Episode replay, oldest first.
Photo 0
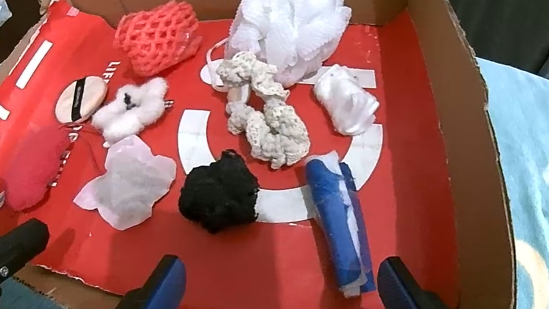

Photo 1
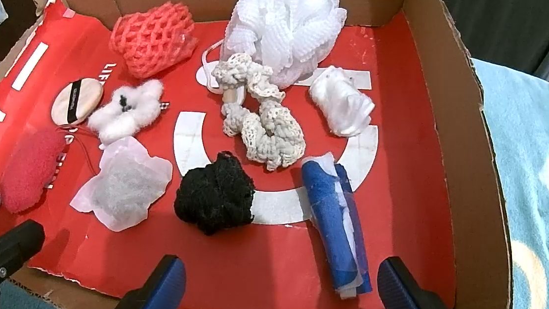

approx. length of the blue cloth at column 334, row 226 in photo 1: 3in.
